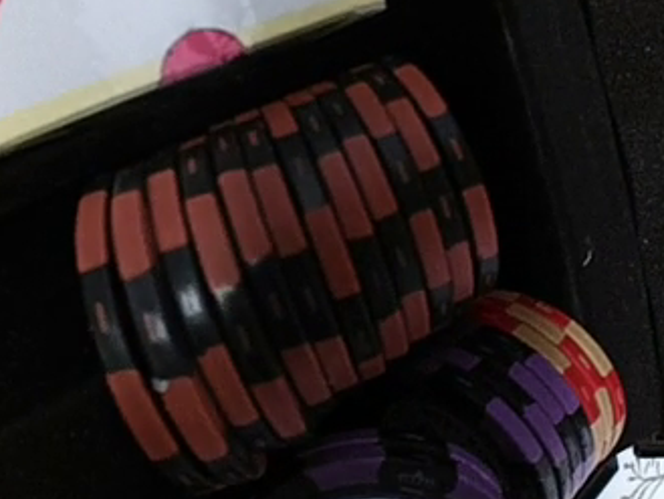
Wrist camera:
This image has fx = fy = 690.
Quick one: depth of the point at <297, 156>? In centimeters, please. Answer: Looks like 7.7 cm.
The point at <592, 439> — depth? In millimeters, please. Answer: 101 mm or so.
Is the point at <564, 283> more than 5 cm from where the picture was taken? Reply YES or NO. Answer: YES
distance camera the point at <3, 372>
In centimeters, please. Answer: The depth is 8.4 cm.
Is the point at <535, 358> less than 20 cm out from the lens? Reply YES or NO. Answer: YES
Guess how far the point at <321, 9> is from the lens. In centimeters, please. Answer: It's roughly 9.0 cm from the lens.
